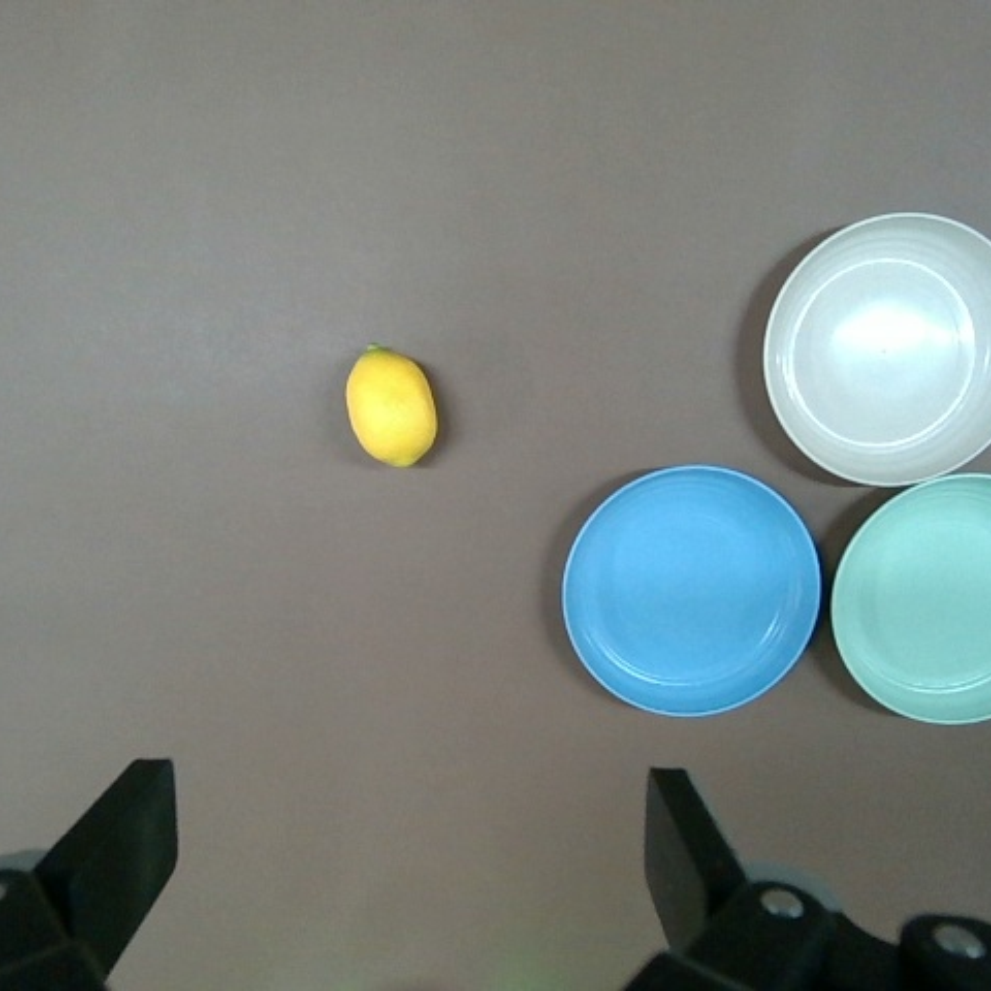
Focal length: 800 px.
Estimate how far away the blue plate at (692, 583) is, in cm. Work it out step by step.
Physical size ≈ 19.4 cm
Edge pixels: (564, 590), (818, 590)
Size in pixels = 818 - 564 = 254 px
Depth = focal length × physical size / size in pixels = 800 × 19.4 / 254 = 61.1 cm
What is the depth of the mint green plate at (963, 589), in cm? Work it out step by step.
Physical size ≈ 19.5 cm
Edge pixels: (963, 475), (963, 721)
Size in pixels = 721 - 475 = 246 px
Depth = focal length × physical size / size in pixels = 800 × 19.5 / 246 = 63.4 cm
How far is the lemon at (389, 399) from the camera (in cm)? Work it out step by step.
Physical size ≈ 8.7 cm
Edge pixels: (381, 348), (401, 466)
Size in pixels = √((401 - 381)² + (466 - 348)²) = 120 px
Depth = focal length × physical size / size in pixels = 800 × 8.7 / 120 = 58.0 cm
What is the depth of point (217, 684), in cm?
66.2
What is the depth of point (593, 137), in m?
0.593
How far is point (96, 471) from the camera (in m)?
0.640
